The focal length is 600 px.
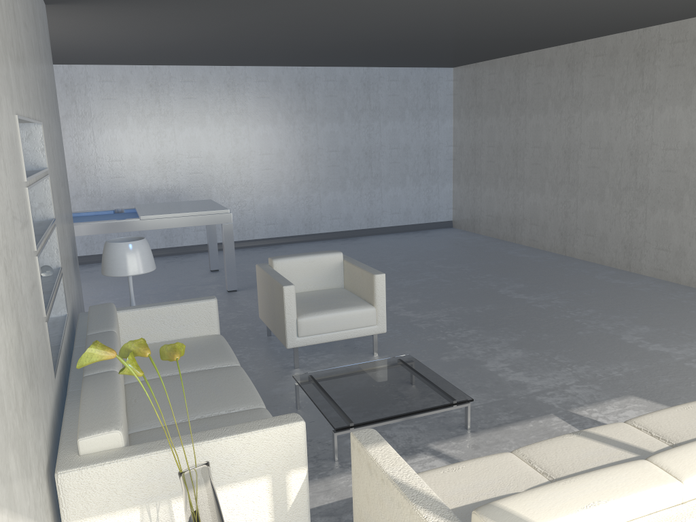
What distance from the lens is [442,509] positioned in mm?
1594

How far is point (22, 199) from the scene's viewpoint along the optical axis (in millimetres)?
2012

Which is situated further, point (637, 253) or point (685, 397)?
point (637, 253)

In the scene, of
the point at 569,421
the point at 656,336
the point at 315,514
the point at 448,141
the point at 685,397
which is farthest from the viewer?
the point at 448,141

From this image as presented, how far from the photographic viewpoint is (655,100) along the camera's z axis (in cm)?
600

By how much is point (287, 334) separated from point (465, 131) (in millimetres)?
6109

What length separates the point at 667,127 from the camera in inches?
233

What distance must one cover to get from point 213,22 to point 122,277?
335cm

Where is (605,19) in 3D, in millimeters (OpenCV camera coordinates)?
(2329, -2188, 5457)

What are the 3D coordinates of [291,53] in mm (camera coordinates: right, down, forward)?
(-656, -2428, 7049)

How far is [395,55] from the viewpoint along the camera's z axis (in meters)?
7.56

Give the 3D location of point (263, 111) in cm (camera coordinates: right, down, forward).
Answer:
(-118, -207, 838)

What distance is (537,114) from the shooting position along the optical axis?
25.1ft

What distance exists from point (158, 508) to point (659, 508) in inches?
58.9

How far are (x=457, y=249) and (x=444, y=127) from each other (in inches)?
95.5

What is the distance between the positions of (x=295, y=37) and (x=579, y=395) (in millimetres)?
4235

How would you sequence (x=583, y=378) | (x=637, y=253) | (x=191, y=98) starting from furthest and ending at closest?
(x=191, y=98), (x=637, y=253), (x=583, y=378)

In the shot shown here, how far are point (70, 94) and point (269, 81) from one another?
8.35 ft

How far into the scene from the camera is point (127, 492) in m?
1.92

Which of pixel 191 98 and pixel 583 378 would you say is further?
pixel 191 98

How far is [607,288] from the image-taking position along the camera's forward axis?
5.89m

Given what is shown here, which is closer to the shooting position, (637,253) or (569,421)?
(569,421)

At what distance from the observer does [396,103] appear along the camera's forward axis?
910 centimetres
